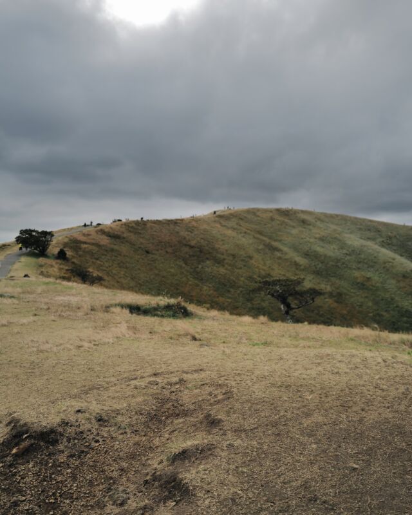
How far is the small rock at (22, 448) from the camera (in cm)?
565.6
